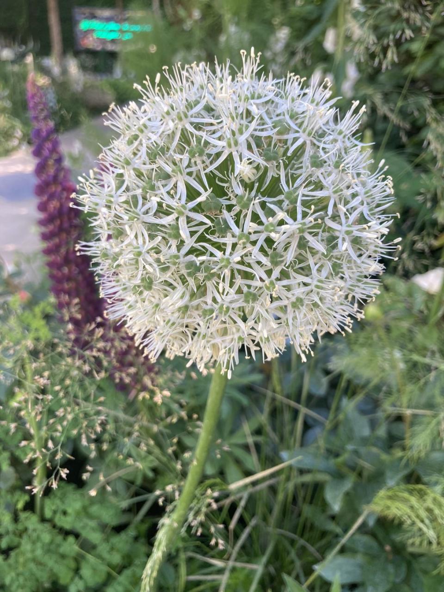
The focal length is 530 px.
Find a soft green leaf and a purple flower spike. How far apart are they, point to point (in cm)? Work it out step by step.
Soft green leaf: pixel (310, 460), depth ≈ 42.9 cm
Purple flower spike: pixel (67, 254), depth ≈ 42.5 cm
Difference in the image plane ≈ 25.7 cm
Depth difference = 42.9 - 42.5 = 0.4 cm
Distance = √(difference in the image plane² + depth difference²) = √(25.7² + 0.4²) = 25.7 cm
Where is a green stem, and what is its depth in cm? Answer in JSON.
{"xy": [37, 444], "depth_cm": 37.3}
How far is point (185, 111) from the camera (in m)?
0.308
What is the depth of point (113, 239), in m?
0.319
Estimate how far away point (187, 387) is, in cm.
46.9
